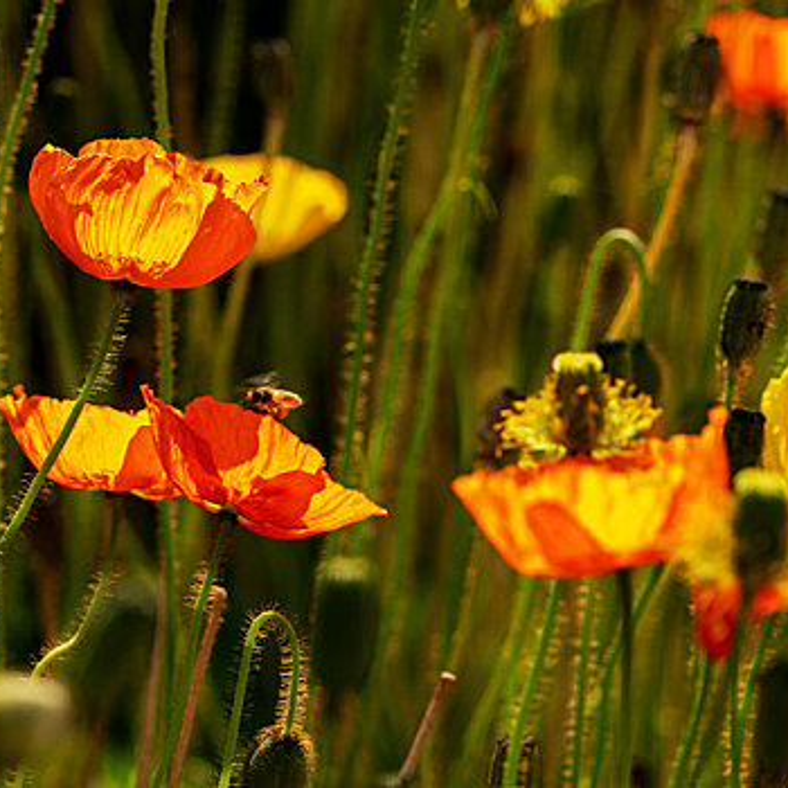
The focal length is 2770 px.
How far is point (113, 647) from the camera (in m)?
0.679
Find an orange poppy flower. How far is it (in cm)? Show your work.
Location: (600, 505)
Endpoints: (482, 527), (726, 480)
Size in pixels = √((726 − 482)² + (527 − 480)²) = 248 px
Real size ≈ 5.2 cm
Distance from the camera = focal length × real size ÷ size in pixels = 2770 × 5.2 ÷ 248 = 58.1 cm
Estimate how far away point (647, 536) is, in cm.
57.6
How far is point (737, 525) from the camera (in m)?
0.580
